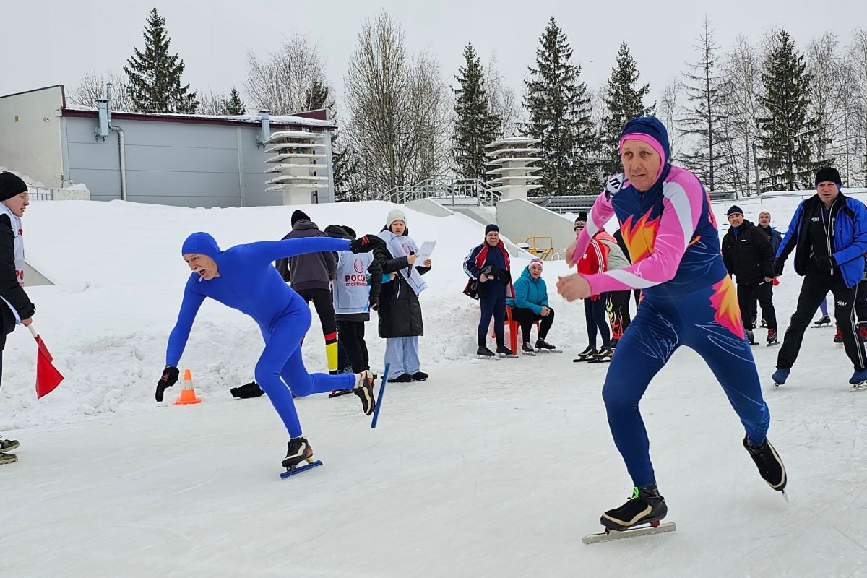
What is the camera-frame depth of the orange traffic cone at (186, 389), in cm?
864.1
